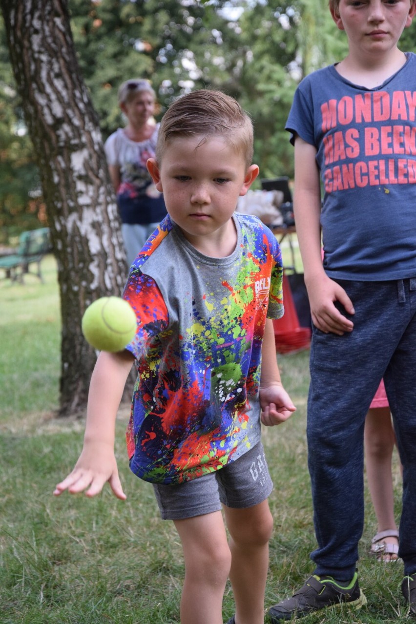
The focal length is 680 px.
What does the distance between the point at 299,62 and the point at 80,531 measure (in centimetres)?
2225

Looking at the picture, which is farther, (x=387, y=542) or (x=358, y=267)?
(x=387, y=542)

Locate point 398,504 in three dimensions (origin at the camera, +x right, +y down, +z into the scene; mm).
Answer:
(811, 817, 2898)

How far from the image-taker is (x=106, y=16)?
2345 centimetres

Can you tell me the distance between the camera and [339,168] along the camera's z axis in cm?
204

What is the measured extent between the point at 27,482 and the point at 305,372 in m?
2.75

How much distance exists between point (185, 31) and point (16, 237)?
10.8 metres

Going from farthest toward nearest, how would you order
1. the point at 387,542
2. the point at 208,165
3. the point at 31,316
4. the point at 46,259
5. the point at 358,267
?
the point at 46,259 → the point at 31,316 → the point at 387,542 → the point at 358,267 → the point at 208,165

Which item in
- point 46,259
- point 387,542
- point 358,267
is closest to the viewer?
point 358,267

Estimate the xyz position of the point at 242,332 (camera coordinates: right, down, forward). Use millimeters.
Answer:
(89, 54, 1762)

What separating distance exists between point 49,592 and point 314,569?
932mm

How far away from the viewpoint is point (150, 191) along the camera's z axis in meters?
5.20

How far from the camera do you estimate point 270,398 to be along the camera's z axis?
1.94m

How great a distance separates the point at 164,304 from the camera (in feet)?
5.13

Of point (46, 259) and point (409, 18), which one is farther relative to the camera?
point (46, 259)

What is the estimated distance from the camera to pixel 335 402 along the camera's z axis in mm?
2059

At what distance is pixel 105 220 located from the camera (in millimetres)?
4562

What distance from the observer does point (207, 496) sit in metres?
1.70

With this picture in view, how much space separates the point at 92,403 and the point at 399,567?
152cm

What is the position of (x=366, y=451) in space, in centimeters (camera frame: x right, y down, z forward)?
(59, 52, 256)

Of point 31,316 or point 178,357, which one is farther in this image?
point 31,316

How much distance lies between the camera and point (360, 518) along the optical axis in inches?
85.4

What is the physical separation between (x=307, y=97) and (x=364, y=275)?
1.95ft
